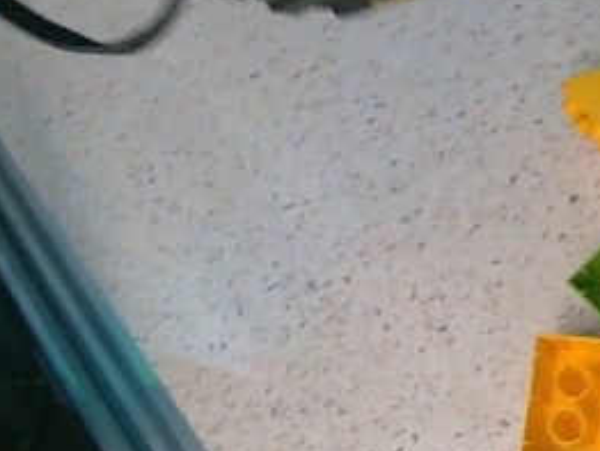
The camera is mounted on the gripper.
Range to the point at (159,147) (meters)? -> 0.483 m
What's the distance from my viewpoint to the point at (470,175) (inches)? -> 14.9 in
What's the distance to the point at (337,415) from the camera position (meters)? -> 0.378 m
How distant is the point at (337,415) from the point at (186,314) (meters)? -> 0.100 m
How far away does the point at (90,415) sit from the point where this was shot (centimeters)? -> 45.2 cm
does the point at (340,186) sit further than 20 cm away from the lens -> Yep
